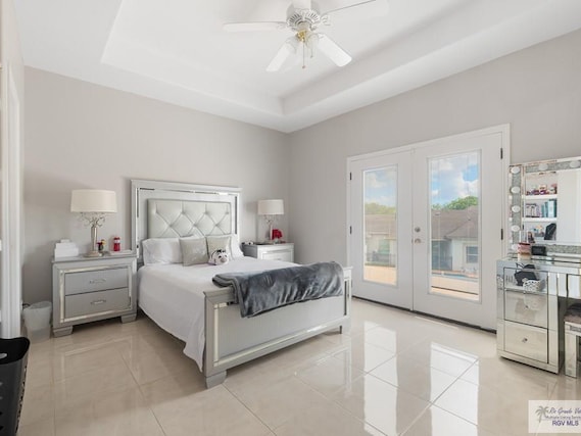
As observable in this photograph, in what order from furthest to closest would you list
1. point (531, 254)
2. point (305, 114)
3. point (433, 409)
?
point (305, 114), point (531, 254), point (433, 409)

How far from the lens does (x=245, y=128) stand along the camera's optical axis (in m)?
4.67

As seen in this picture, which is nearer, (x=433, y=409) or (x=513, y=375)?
(x=433, y=409)

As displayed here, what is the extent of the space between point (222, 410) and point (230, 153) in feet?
11.5

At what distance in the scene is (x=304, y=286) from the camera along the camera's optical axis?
8.04 ft

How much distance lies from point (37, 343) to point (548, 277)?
4.35 meters

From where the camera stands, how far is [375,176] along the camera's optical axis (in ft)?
13.2

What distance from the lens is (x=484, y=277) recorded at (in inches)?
122

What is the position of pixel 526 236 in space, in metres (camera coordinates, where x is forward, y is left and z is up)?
(2.76, -2.15, -0.17)

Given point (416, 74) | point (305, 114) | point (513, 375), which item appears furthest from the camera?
point (305, 114)

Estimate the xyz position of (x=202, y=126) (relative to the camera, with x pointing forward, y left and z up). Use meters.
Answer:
(4.16, 1.28, 1.33)

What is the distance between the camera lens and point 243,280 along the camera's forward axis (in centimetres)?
213

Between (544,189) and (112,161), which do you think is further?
(112,161)

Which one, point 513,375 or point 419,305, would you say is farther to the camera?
point 419,305

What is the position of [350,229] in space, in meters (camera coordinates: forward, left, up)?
(4.29, -0.87, -0.16)

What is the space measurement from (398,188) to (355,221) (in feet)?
2.52

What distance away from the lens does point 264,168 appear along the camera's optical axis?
493 centimetres

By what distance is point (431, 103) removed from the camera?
3437 mm

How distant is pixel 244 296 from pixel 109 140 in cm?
270

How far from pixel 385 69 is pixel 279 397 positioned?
3231 millimetres

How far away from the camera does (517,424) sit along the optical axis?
5.59ft

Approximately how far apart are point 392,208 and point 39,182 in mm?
4095

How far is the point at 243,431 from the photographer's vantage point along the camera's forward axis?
62.9 inches
